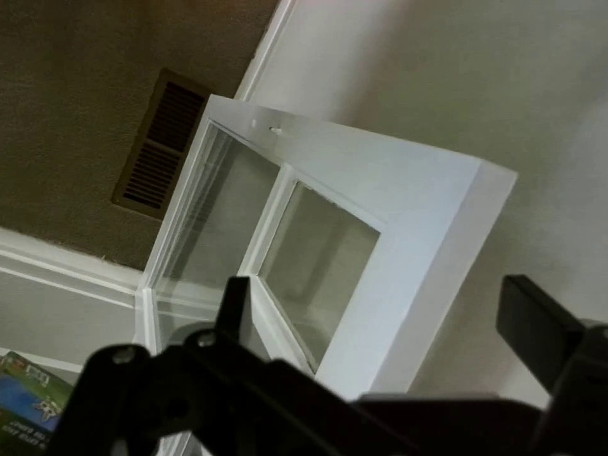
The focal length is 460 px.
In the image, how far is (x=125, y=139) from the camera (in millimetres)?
1083

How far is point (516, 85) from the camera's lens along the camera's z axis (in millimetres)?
382

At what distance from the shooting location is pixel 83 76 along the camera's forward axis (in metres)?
1.014

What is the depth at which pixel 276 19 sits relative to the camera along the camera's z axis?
1083mm

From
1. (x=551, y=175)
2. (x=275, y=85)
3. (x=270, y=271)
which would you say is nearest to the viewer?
(x=551, y=175)

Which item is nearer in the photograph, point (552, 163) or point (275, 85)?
point (552, 163)

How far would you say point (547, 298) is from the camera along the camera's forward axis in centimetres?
13.9

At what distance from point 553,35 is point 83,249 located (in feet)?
3.515

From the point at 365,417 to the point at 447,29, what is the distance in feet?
1.650

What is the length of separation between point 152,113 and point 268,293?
79.2 centimetres

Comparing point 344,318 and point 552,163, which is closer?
point 344,318

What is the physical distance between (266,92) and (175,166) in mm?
314

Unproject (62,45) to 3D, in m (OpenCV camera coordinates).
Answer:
(-0.517, -0.390, 0.983)

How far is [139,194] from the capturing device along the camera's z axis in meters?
1.133

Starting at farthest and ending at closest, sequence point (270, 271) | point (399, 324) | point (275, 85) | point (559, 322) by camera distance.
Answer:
point (275, 85), point (270, 271), point (399, 324), point (559, 322)

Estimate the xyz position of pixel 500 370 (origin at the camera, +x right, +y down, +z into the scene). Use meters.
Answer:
(0.128, 0.093, 0.307)

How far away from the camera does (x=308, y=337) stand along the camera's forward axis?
1.207 feet

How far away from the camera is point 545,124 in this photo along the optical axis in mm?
343

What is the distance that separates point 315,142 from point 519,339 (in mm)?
290

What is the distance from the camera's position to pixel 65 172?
1.058 meters

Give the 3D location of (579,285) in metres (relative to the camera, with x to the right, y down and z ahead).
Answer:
(0.164, 0.035, 0.282)

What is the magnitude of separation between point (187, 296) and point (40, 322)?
0.407m

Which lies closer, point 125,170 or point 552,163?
point 552,163
